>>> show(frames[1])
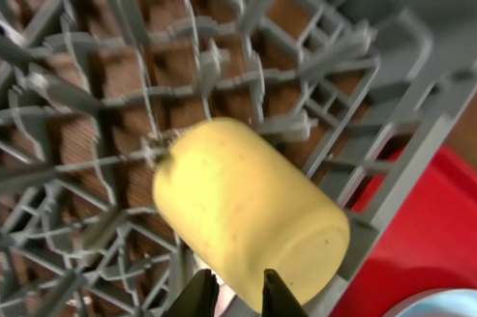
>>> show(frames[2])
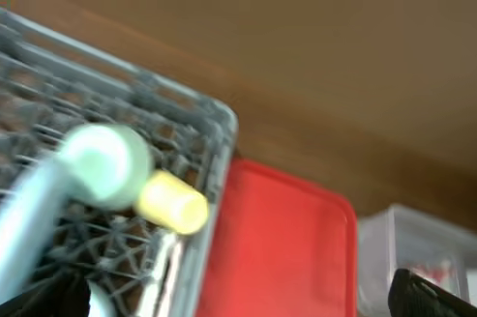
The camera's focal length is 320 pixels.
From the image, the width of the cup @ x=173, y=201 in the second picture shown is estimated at 6.2 cm.
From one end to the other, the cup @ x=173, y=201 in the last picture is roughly 9.5 cm.
